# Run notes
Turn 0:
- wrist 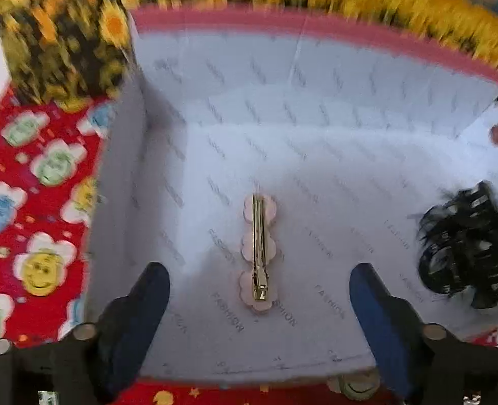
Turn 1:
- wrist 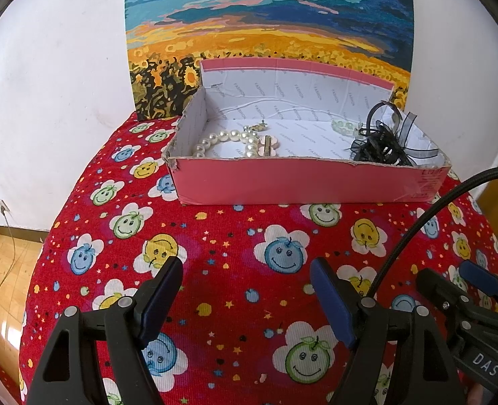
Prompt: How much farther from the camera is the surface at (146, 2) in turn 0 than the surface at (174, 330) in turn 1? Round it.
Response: 7 centimeters.

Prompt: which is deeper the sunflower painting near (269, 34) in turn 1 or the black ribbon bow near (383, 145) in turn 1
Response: The sunflower painting.

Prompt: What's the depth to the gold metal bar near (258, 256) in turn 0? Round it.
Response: About 16 centimeters.

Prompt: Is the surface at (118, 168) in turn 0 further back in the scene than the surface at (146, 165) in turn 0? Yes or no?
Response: No.

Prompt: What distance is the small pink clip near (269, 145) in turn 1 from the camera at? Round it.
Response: About 21 centimeters.

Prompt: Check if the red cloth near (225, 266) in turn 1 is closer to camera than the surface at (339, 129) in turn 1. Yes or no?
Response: Yes.

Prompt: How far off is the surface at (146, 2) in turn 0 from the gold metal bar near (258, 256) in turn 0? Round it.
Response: About 18 centimeters.

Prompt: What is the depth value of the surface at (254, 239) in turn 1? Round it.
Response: About 15 centimeters.

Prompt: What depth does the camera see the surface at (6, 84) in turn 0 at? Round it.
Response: About 23 centimeters.

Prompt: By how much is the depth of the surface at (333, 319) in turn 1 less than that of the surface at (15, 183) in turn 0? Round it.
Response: 10 centimeters.

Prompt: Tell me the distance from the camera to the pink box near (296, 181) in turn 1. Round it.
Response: About 15 centimeters.

